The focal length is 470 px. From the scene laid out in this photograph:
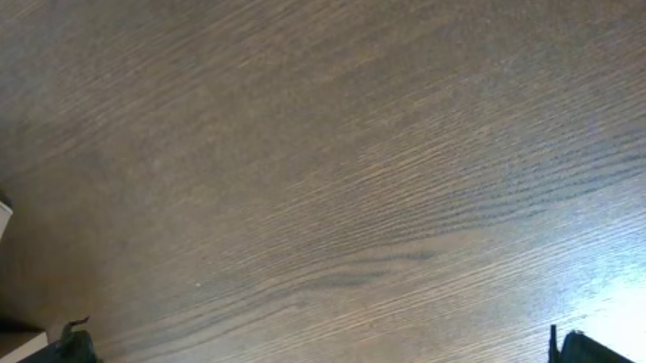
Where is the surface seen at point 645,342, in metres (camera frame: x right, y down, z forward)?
(0.209, 0.104, 0.296)

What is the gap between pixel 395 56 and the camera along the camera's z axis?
29.5cm

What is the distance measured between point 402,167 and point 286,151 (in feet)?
0.260

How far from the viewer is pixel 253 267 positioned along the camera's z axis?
1.112 ft

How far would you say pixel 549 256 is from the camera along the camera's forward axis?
0.979 feet

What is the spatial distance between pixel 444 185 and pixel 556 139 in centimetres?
7.3

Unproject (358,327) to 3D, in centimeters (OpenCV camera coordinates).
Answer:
(2.5, 10.5, 33.2)

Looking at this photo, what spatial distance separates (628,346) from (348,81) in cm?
25.2

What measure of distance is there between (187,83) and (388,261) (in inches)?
7.31

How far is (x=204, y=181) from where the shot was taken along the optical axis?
0.335 m

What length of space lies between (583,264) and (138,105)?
1.052 feet

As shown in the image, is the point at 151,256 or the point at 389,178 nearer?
the point at 389,178

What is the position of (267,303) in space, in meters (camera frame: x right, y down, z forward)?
(-0.040, 0.090, 0.342)

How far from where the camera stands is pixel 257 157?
324 mm

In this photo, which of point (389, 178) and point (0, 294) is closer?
point (389, 178)

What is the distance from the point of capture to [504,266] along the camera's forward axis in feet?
1.001

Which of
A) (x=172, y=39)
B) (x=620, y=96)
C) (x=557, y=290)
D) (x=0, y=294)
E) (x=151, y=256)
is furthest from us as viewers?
(x=0, y=294)

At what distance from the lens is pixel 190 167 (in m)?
0.335

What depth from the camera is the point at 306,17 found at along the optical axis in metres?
0.302

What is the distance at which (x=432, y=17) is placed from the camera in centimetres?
28.7

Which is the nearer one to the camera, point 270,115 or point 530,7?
point 530,7

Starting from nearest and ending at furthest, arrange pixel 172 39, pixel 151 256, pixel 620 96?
pixel 620 96 → pixel 172 39 → pixel 151 256

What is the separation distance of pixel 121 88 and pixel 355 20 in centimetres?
17.3
